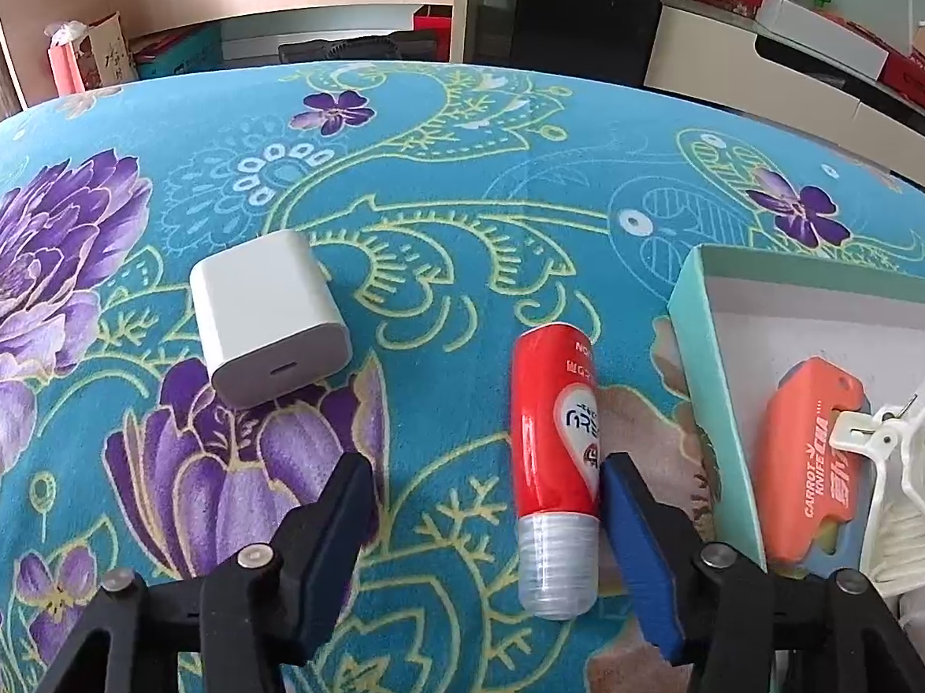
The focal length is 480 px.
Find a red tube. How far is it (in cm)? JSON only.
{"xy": [555, 428], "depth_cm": 11.0}
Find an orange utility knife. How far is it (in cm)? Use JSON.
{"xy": [811, 444], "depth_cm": 10.7}
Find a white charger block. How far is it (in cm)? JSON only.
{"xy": [271, 326], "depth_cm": 12.1}
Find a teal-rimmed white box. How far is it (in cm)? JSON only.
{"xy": [838, 283], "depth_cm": 15.1}
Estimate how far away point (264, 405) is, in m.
0.134
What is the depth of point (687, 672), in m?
0.092
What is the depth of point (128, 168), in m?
0.197
